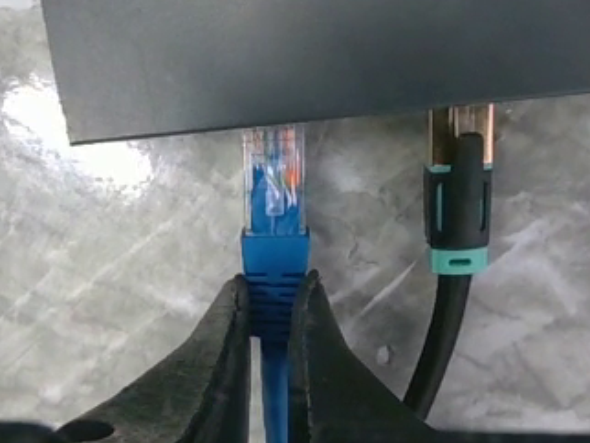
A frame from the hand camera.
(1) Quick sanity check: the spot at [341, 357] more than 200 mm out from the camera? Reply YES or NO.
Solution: NO.
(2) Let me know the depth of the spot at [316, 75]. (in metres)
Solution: 0.120 m.
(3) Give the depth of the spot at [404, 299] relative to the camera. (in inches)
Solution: 6.3 in.
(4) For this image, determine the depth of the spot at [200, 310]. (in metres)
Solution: 0.161 m.
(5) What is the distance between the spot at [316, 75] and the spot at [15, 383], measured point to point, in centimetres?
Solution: 10.3 cm.
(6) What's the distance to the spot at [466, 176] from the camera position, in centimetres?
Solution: 13.7 cm.
